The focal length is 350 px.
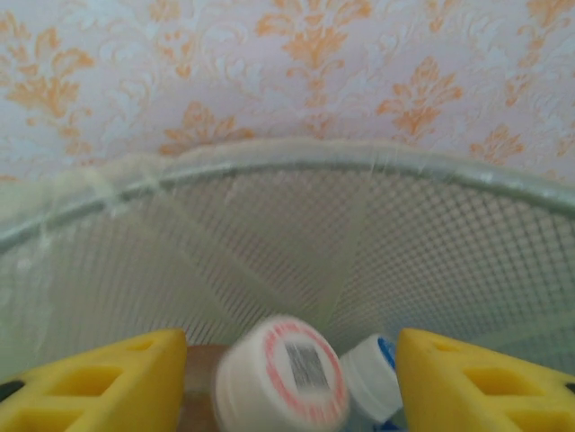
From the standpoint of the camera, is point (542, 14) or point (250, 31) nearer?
point (250, 31)

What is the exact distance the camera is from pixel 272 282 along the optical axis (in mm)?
136

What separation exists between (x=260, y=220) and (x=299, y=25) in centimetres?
12.0

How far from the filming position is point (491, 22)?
0.20 m

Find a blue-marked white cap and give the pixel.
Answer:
(373,378)

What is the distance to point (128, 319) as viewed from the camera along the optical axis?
12.1 cm

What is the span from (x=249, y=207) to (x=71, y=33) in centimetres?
13.1

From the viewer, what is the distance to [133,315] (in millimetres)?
121

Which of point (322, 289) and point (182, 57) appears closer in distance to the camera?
point (322, 289)

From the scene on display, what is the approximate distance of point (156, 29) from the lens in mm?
169

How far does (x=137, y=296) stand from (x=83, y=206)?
0.121ft

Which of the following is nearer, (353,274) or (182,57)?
(353,274)

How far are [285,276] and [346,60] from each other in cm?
13.4

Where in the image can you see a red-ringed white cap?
(283, 373)

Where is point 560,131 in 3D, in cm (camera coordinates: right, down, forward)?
(21.5, -6.5, 27.8)

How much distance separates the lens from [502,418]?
0.179 feet

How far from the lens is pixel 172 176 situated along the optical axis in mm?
104

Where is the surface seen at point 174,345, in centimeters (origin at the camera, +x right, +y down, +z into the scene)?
(-2.8, 3.2, 8.4)

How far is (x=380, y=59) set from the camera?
0.20m
